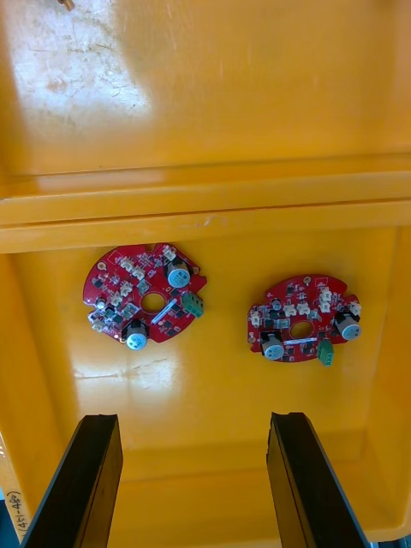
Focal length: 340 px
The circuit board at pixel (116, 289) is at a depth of 0.257 m.
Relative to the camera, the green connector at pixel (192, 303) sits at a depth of 0.261 m.
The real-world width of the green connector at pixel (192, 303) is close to 0.019 m.
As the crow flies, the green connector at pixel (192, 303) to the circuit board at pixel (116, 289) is 0.059 m.
